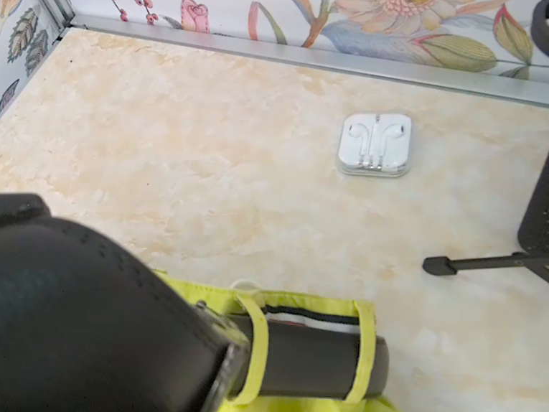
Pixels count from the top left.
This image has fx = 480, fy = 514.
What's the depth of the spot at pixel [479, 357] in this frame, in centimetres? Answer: 40.6
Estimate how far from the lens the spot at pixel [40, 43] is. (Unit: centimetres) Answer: 76.4
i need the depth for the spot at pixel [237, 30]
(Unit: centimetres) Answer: 63.6
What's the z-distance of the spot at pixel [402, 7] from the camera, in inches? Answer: 20.6
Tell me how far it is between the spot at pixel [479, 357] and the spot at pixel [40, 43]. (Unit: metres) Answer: 0.744
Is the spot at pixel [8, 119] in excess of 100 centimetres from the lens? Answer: no
